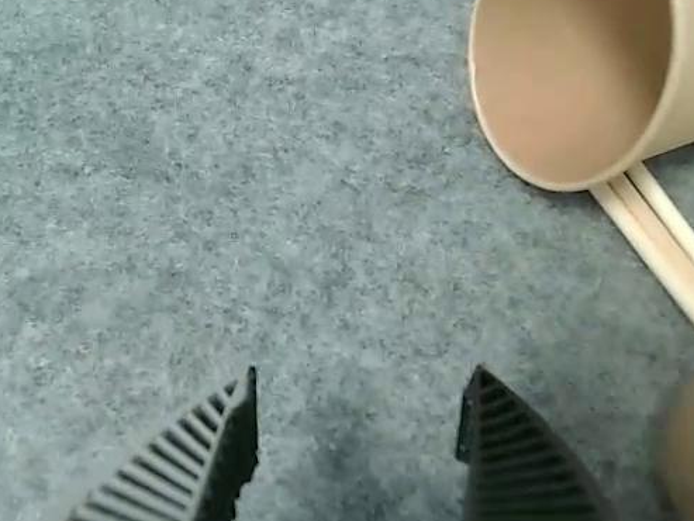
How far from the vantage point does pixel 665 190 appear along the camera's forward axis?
0.21 metres

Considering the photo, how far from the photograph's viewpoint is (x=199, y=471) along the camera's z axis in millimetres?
94

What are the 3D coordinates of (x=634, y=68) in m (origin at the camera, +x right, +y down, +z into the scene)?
(0.087, -0.058, 0.202)

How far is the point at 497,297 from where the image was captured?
18.6cm

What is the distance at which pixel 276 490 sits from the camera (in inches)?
6.26

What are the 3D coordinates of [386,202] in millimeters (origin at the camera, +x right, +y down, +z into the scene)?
(12, -18, 196)

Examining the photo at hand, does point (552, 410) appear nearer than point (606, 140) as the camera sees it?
Yes

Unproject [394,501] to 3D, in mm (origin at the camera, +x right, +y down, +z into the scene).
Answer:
(12, 61, 161)

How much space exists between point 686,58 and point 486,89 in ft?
0.20

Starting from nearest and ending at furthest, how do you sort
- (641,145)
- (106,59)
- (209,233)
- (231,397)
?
(231,397) → (641,145) → (209,233) → (106,59)

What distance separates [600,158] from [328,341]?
9.3 cm

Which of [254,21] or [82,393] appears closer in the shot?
[82,393]

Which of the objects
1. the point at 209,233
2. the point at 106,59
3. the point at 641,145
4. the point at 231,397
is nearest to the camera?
the point at 231,397

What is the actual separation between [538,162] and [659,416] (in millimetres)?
78

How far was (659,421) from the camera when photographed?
176 millimetres

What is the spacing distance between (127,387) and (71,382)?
0.01 metres

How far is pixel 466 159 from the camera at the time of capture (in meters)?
0.20

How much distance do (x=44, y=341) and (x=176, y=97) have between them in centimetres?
8.7

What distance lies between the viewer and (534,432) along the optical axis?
104 mm

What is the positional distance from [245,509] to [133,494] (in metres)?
0.07

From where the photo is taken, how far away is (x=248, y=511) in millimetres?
156

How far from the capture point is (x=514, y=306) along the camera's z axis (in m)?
0.19

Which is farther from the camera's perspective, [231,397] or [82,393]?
[82,393]
